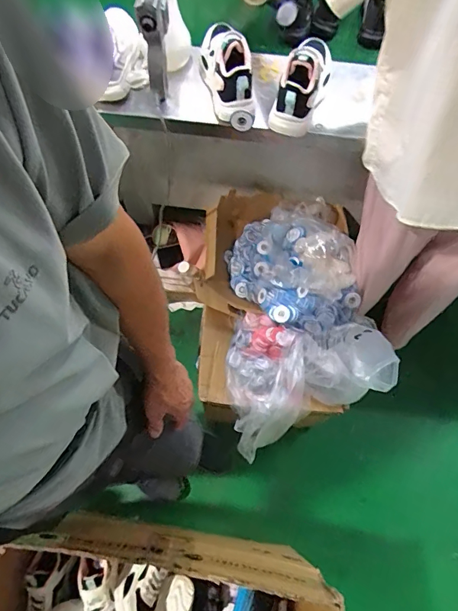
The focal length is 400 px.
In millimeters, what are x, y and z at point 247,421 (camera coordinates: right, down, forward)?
(45, 279, 977)

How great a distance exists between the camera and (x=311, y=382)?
986 millimetres

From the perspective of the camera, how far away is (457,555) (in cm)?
119.4

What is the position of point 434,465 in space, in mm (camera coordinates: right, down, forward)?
(655, 511, 1293)

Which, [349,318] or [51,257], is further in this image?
[349,318]

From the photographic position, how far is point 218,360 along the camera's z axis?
1.066 metres

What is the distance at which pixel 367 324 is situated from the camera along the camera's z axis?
105.7cm

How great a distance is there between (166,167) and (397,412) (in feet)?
3.470

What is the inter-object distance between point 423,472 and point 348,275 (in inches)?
27.66

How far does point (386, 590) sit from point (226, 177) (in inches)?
52.00

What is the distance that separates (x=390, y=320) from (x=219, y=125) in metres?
0.768

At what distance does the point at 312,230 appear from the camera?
119.0 centimetres

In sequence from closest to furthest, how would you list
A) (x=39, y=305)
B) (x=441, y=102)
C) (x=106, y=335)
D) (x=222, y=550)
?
(x=39, y=305) < (x=106, y=335) < (x=441, y=102) < (x=222, y=550)

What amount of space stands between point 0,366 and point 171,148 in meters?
0.900

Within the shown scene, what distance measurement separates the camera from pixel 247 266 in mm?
1187

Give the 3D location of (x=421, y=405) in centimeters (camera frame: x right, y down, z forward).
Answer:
(64.5, 33.6, 135.6)

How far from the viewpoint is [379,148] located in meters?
0.811

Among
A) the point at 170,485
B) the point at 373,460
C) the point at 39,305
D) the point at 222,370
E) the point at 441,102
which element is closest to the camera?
the point at 39,305

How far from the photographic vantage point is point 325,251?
3.771ft

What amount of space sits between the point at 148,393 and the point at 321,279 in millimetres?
633

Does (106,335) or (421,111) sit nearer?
(106,335)

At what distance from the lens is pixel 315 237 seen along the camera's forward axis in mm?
1176

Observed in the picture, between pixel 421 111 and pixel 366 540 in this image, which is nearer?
pixel 421 111
